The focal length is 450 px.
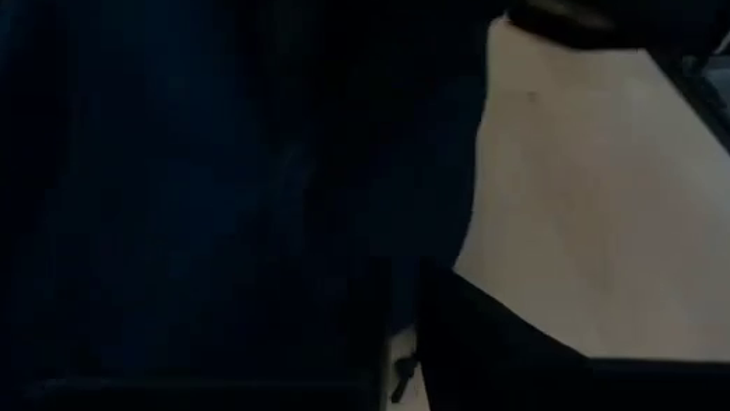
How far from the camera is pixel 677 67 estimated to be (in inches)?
12.58

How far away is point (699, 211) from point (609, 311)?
0.288ft

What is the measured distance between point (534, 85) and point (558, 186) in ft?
0.280

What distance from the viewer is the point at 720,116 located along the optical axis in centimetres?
29.1

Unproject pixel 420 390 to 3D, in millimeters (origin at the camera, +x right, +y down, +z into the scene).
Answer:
(23, 78, 193)

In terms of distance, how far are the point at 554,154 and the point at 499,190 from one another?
0.046 meters

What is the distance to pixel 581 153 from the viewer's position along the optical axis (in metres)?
0.272

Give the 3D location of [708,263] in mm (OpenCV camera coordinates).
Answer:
(172, 29, 230)

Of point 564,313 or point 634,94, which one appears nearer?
point 564,313

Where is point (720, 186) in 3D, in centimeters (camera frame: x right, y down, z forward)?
(20.0, -1.1, 25.9)

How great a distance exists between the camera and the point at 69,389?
33 mm

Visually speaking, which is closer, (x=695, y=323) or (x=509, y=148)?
(x=695, y=323)

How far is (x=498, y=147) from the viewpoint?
0.899ft

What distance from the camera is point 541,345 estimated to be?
0.211 feet

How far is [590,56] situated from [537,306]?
207mm

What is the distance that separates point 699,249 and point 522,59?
0.544ft

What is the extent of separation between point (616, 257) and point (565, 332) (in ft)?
0.172

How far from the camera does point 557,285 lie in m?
0.222

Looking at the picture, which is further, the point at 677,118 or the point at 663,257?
the point at 677,118

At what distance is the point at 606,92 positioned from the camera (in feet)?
0.993

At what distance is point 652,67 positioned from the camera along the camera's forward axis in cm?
31.9
